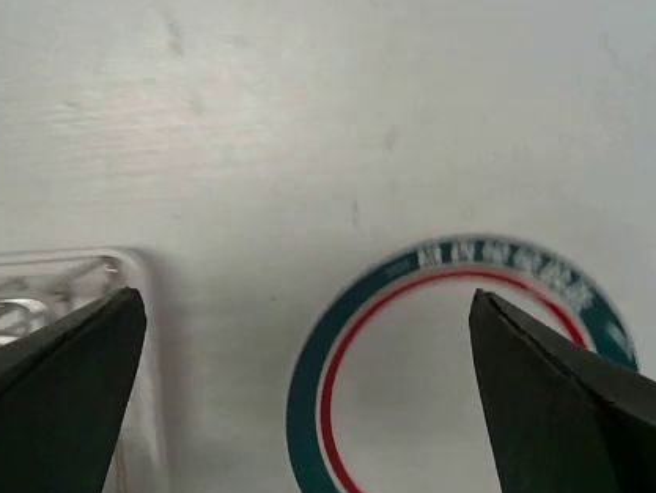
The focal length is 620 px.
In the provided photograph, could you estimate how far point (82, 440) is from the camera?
4.48 inches

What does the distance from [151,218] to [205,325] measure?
65 mm

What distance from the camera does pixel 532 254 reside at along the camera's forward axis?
1.148ft

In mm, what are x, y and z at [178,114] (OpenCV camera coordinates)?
(-79, -70, 327)

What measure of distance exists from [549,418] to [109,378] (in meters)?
0.085

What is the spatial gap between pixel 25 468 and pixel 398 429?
286 millimetres

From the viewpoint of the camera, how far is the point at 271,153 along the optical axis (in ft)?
1.092

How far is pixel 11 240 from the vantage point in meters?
0.328

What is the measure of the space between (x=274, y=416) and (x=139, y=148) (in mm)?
166

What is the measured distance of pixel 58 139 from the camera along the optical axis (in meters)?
0.324

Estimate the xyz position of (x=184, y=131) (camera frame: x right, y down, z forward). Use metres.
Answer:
(-0.076, -0.061, 0.328)

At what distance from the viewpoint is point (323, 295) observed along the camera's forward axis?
0.344 metres

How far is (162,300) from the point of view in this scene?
0.338 m

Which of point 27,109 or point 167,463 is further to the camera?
point 167,463

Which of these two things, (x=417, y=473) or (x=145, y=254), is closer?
(x=145, y=254)

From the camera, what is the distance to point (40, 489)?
0.098 meters

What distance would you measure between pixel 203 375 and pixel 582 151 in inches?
9.73

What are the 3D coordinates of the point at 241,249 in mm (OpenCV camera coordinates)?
(-47, 2, 338)

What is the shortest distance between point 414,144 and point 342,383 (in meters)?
0.140

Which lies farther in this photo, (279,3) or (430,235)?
(430,235)

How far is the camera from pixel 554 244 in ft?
1.149
